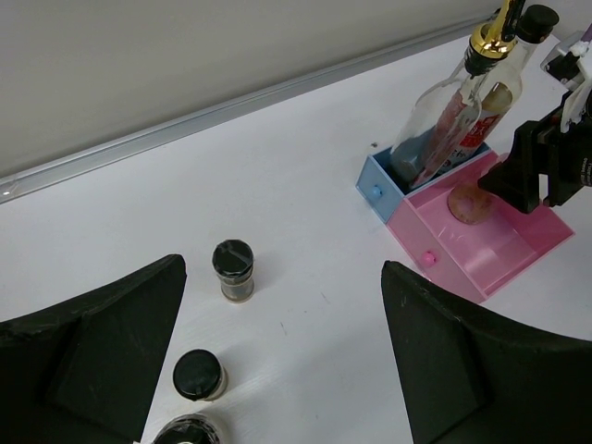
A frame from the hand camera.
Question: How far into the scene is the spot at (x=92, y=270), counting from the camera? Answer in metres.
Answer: 0.448 metres

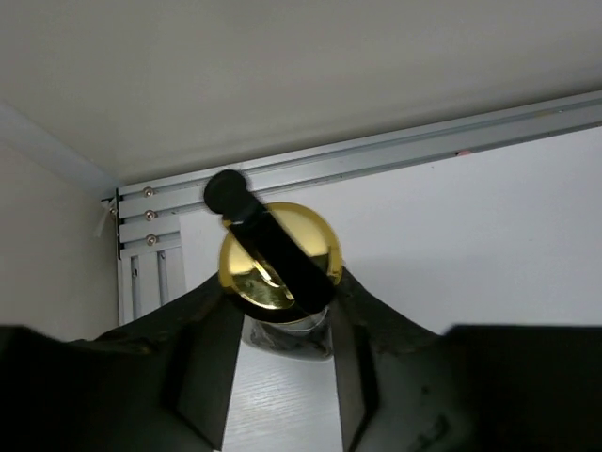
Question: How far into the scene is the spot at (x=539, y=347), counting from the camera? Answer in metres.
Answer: 0.033 metres

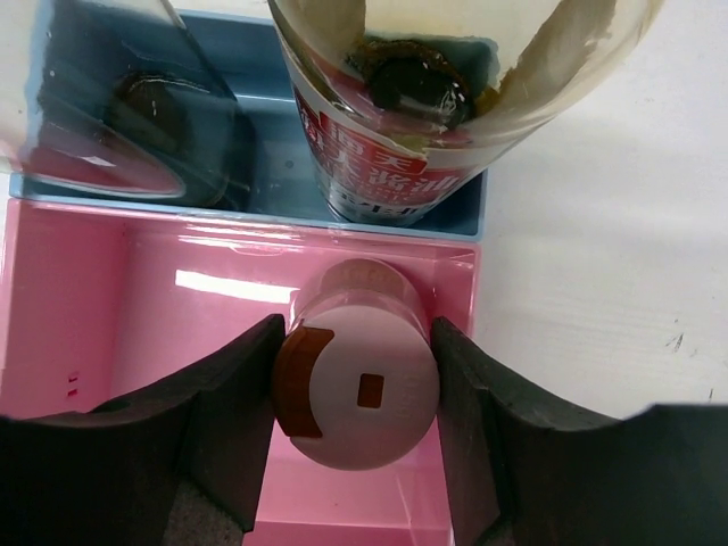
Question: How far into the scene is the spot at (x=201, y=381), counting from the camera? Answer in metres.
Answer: 0.090 metres

